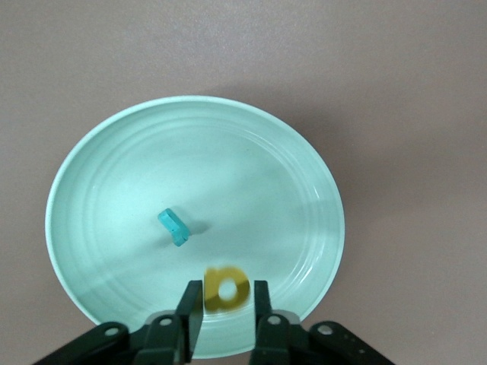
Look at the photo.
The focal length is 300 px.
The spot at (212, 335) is 1.8 cm above the table.
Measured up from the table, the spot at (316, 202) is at 1.5 cm.
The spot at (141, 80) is 0.0 cm above the table.
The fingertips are 6.6 cm off the table.
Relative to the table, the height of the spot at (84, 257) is 1.7 cm.
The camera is 20.3 cm above the table.
